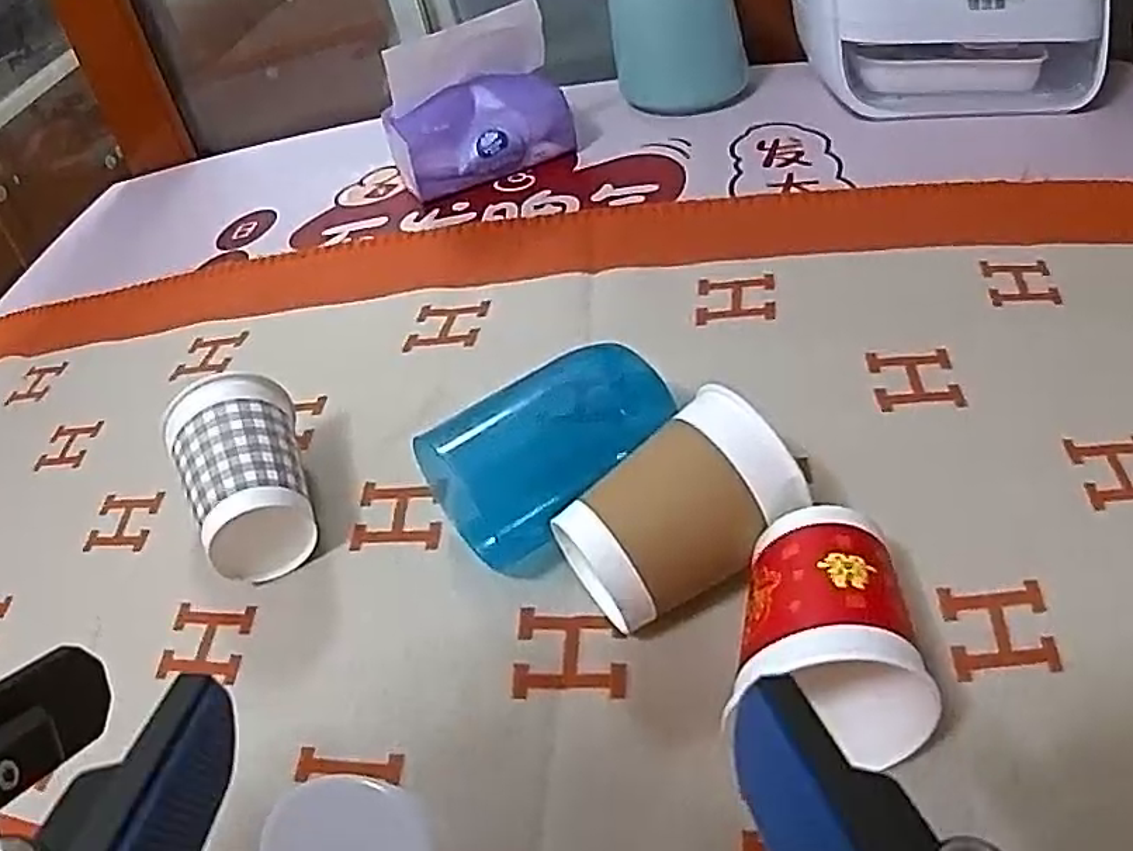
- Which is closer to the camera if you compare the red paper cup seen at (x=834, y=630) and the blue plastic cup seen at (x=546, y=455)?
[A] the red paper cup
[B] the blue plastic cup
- A
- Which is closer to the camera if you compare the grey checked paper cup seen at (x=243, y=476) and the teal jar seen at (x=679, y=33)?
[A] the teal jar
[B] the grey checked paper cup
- B
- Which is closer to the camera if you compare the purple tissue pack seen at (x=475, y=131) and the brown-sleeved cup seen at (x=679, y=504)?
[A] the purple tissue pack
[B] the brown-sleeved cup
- B
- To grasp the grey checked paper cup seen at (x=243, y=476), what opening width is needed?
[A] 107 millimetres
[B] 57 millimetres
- B
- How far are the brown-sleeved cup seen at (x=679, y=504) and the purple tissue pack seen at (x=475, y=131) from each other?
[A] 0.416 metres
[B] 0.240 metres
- A
